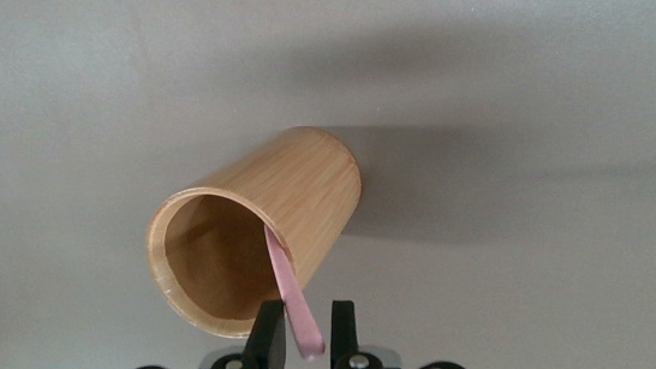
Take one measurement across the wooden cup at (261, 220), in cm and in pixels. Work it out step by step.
Real size ≈ 14.5 cm
Opposite edges: (168, 300), (345, 148)
Size in pixels = sqrt((345 - 168)^2 + (300 - 148)^2) = 233 px
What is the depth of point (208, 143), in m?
0.359
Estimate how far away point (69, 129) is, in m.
0.395
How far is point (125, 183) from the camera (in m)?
0.394
